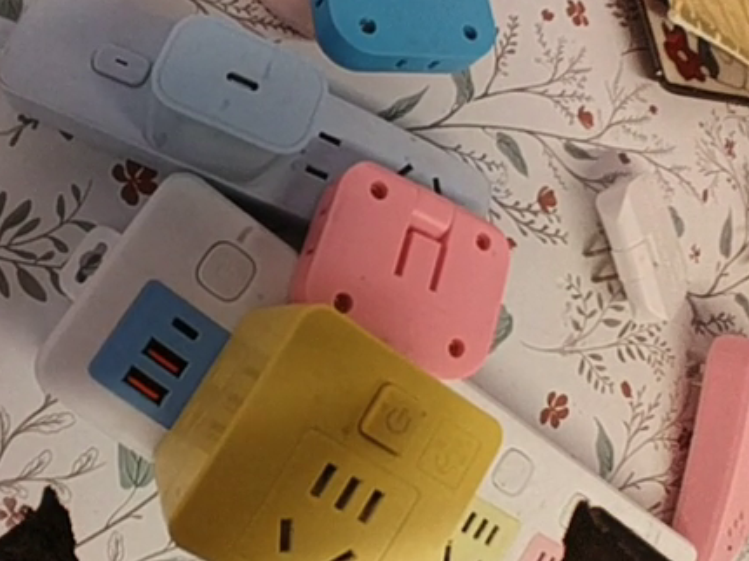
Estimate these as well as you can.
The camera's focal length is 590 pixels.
Q: If the photo were rotated 180 degrees, which side of the white power strip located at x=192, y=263 would the yellow cube plug be on, left or right?
A: left
Q: Seen from the camera, is the motion right or left when the hand shifts sideways from where the yellow cube plug is to where the white power strip is?
A: left
Q: If you ran a tape measure from the lens to each object, which of the yellow cube plug or the white power strip would give the smaller reading?
A: the yellow cube plug
Q: If a point cloud filter discards everything nearer than a cutoff distance, which of the yellow cube plug or the white power strip could survive while the other is cut?
A: the white power strip
